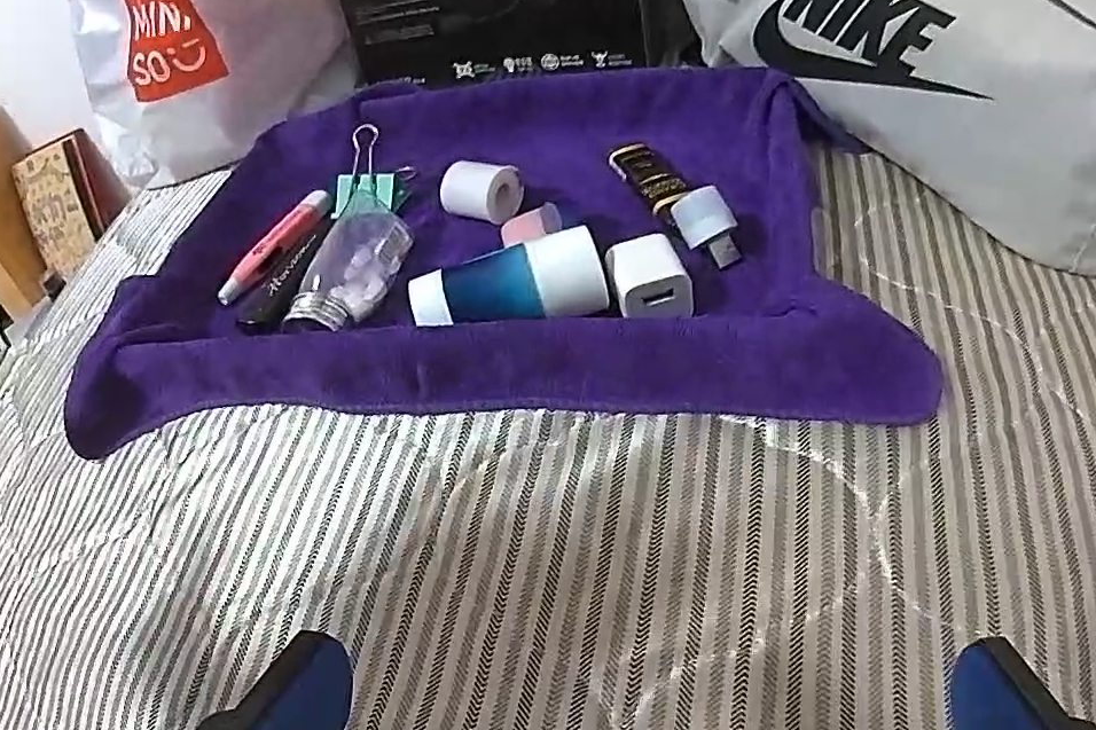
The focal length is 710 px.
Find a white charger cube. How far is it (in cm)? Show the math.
Location: (647, 275)
Opposite edges: (614, 291), (685, 270)
Span in pixels = √((685 - 614)² + (291 - 270)²) = 74 px
Actual span ≈ 2.8 cm
Depth = focal length · actual span / span in pixels = 710 · 2.8 / 74 = 26.9 cm
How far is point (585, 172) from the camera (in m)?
0.356
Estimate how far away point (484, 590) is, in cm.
22.7
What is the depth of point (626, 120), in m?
0.372
